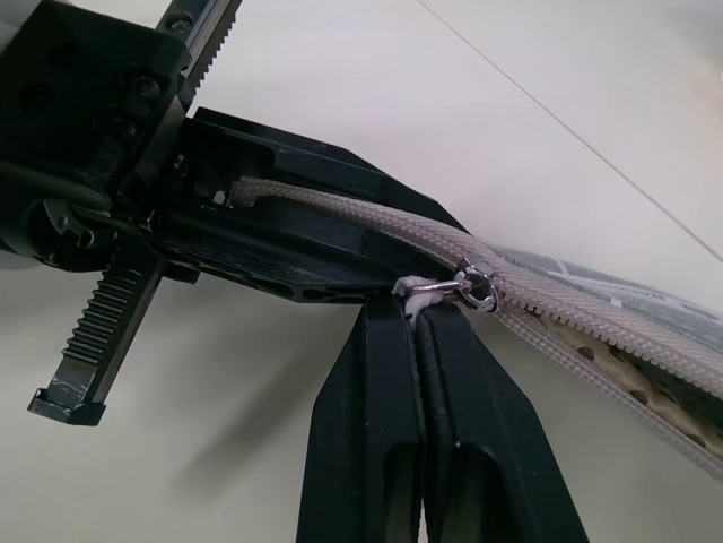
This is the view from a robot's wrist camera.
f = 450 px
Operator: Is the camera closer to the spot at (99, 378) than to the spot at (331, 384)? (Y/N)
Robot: N
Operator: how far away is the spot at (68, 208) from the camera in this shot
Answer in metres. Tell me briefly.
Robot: Relative to the camera, the spot at (68, 208) sits at a depth of 0.086 metres.
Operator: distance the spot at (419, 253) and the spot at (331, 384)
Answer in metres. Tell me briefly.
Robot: The distance of the spot at (419, 253) from the spot at (331, 384) is about 0.038 metres.
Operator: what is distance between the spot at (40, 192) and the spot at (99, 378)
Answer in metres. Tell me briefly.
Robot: As the crow flies, the spot at (40, 192) to the spot at (99, 378) is 0.043 metres.
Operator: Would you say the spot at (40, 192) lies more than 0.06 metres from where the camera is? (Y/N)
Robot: Y
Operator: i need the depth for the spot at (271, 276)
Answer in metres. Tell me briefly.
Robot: The depth of the spot at (271, 276) is 0.088 metres.
